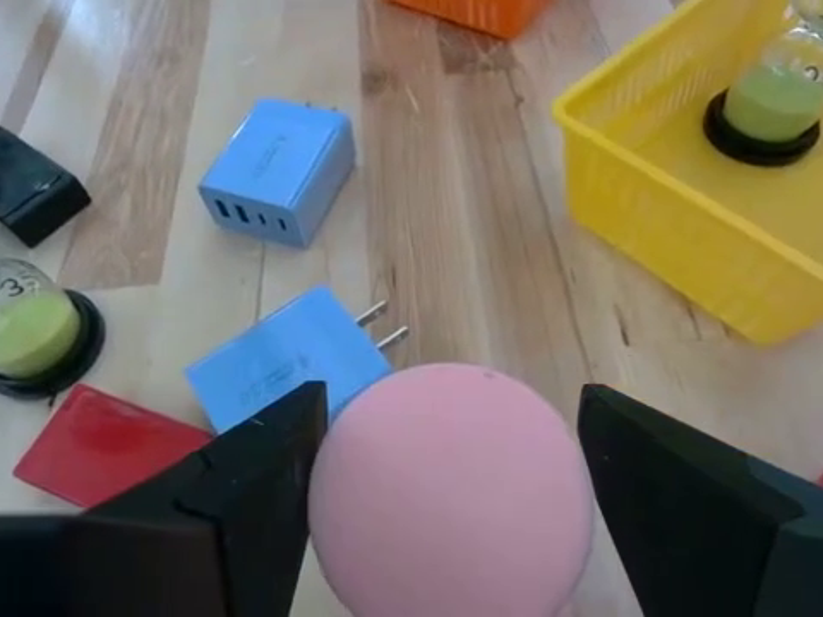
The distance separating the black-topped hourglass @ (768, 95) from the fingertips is 20.7 cm.
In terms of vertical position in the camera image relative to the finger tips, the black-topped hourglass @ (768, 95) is further up.
